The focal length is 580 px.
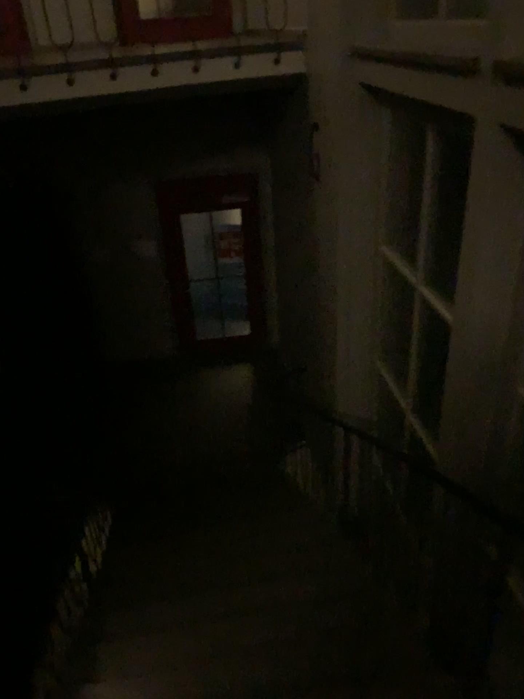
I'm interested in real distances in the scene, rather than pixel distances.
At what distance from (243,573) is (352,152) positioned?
2.61 m

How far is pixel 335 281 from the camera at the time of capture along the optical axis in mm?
4214

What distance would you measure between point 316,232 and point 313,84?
3.40 ft

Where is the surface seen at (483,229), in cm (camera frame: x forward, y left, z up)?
(204, -78, 42)

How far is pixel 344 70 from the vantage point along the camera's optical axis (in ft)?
10.5

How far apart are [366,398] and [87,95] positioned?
2893 millimetres

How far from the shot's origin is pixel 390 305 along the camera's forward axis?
141 inches

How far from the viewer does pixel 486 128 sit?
1875mm

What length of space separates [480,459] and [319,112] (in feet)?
8.12

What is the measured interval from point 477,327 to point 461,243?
1.16 feet

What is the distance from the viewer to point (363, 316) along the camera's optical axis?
3993 millimetres

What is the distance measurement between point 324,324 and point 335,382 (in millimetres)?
469

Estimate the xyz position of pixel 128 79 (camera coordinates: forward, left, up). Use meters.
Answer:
(3.91, 0.91, 1.84)

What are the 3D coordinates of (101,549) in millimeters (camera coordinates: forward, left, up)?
(3998, 1104, -1369)

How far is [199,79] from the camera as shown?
4077mm

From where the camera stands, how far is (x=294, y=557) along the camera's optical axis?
11.5 ft

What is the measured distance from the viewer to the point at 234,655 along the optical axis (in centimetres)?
253

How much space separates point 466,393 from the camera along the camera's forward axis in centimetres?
242

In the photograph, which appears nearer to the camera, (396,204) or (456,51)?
(456,51)
